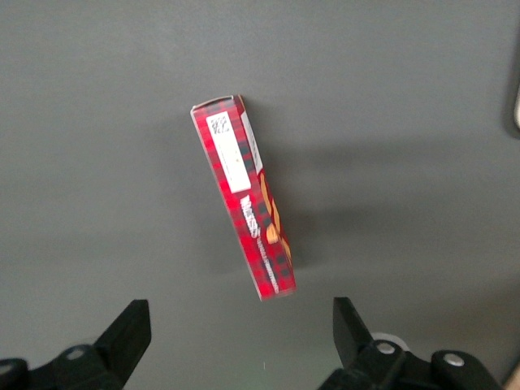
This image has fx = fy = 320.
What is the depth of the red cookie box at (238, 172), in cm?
33.7
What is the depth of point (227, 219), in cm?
42.3
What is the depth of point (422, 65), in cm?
35.2
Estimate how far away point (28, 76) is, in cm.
36.9
